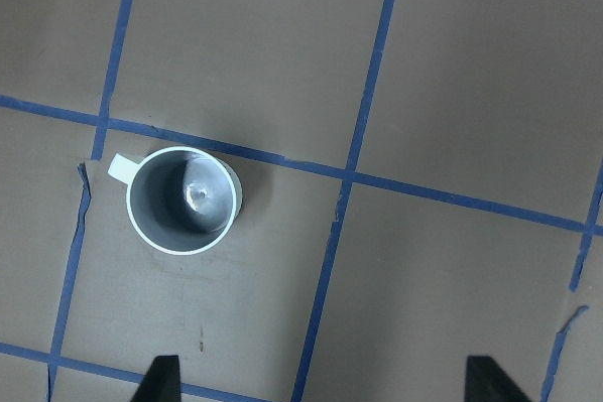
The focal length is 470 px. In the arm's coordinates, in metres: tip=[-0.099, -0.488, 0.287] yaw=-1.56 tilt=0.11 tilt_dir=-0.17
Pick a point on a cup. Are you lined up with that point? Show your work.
Cup: at (183, 194)
Spot straight below the gripper: (293, 256)
Gap right in the image: about -0.105 m
Gap up in the image: about 0.062 m
Image right, in the arm's axes = (cos(yaw), sin(yaw)) = (cos(-1.56), sin(-1.56)) = (0.011, -1.000)
Image up, in the arm's axes = (-sin(yaw), cos(yaw)) = (1.000, 0.011)
Move = gap right * image right + gap up * image up = -0.105 * (0.011, -1.000) + 0.062 * (1.000, 0.011) = (0.061, 0.106) m
Target = tip + move = (-0.099, -0.488) + (0.061, 0.106) = (-0.038, -0.382) m
Distance to move = sqrt(0.061^2 + 0.106^2) = 0.122 m
Lined up (within 0.02 m)? 0.122 >= 0.02, so no
